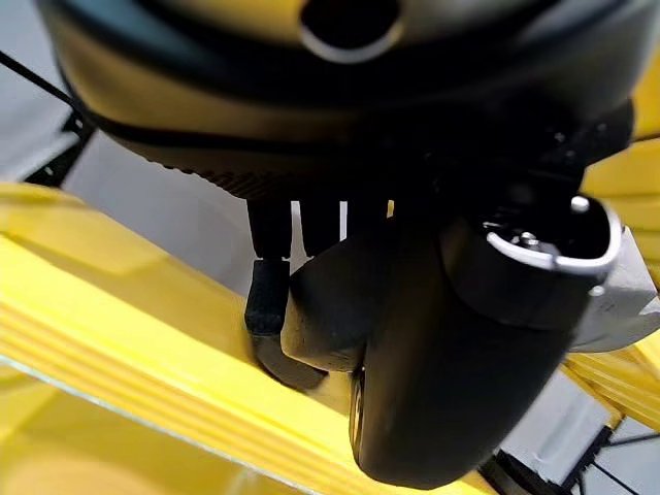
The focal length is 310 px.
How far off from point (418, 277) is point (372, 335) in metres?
0.026

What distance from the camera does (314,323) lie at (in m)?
0.113

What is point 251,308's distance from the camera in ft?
0.419

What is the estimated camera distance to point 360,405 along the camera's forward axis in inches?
3.49

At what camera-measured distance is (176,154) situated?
6.4cm

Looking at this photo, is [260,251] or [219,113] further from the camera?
[260,251]

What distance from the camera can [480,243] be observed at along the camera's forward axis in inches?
2.02

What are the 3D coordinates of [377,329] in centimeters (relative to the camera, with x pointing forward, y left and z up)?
(7.8, -0.8, -1.7)

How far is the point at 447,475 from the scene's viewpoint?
0.256 feet

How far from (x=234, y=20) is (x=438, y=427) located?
3.25 inches

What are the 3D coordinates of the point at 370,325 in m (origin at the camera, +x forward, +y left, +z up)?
(0.082, -0.007, -0.017)

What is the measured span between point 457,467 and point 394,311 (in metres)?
0.041

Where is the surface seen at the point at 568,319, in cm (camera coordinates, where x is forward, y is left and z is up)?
(5.1, -3.6, -0.9)

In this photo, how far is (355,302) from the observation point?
0.286 feet

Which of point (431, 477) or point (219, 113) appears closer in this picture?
point (219, 113)

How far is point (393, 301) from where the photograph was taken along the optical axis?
7.0cm

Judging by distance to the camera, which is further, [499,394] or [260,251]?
[260,251]

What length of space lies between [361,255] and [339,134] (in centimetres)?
3.4

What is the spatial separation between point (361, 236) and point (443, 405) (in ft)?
0.142

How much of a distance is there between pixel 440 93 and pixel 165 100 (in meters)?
0.045

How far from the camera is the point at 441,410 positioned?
6.4cm

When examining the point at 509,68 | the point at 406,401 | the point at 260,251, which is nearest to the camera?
the point at 509,68

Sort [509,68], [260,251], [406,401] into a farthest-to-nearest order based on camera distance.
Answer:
1. [260,251]
2. [406,401]
3. [509,68]
